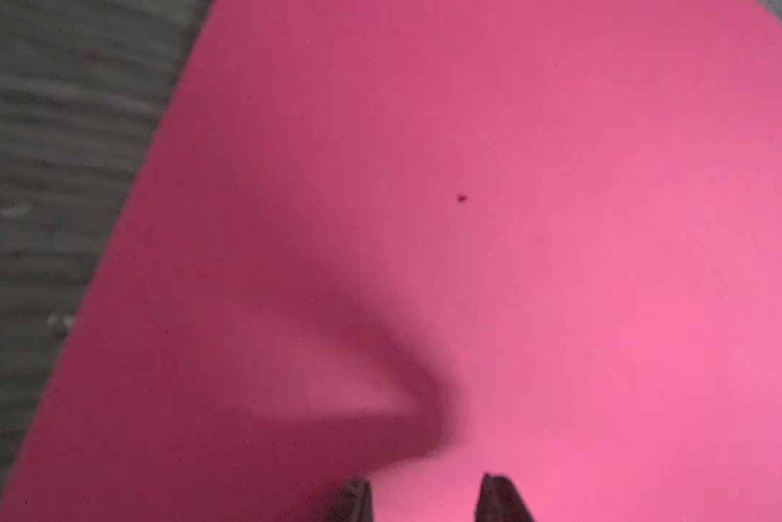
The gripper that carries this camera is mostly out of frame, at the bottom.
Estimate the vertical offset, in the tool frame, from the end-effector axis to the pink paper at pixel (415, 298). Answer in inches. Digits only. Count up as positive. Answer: 1.5
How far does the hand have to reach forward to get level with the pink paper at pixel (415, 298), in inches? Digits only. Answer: 0.5
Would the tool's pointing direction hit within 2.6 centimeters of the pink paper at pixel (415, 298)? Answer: Nope
